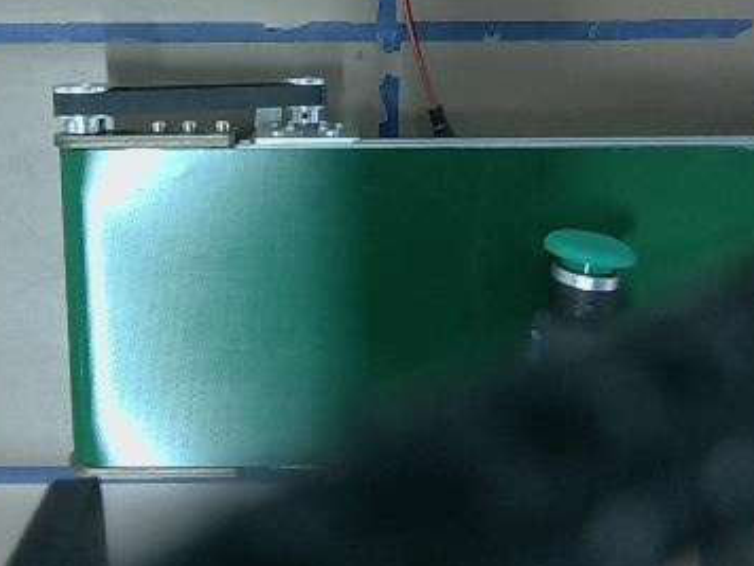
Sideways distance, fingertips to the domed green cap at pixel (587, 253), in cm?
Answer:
right: 10.1
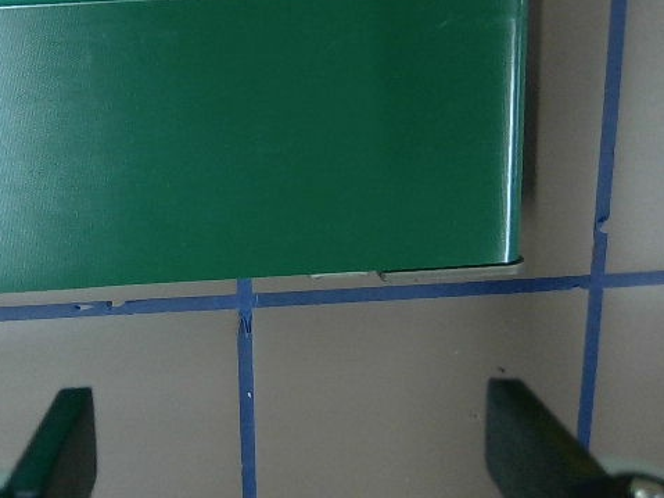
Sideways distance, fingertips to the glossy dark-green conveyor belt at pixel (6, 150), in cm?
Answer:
left: 13.2
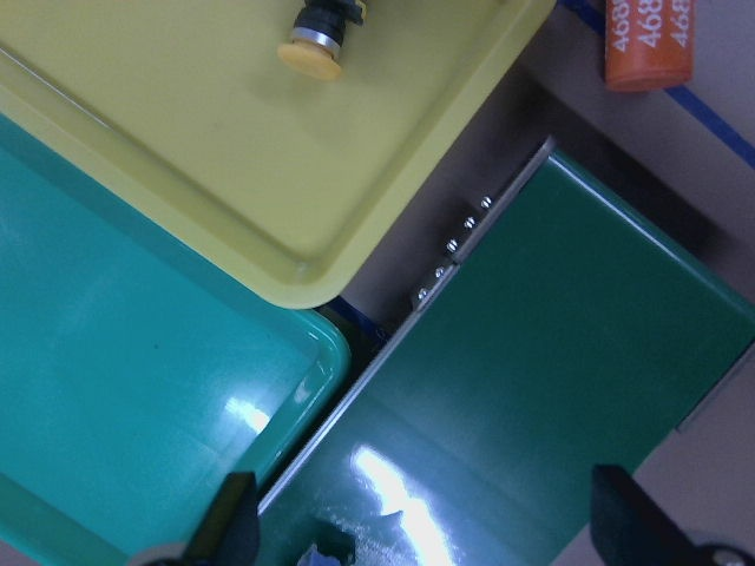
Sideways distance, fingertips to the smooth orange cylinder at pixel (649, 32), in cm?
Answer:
right: 12.8
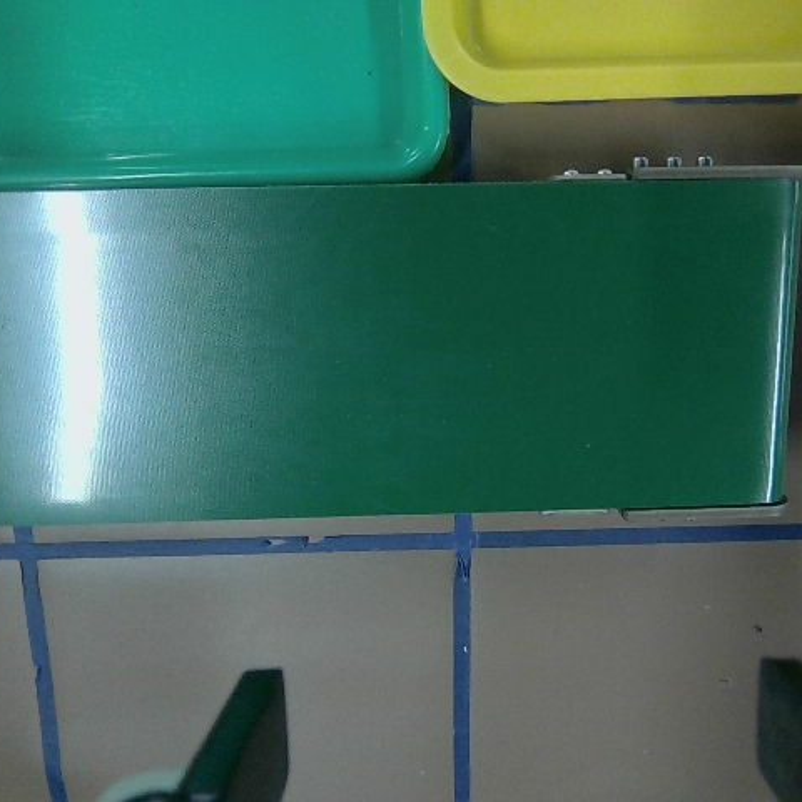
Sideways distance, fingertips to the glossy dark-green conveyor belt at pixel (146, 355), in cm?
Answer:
left: 15.1
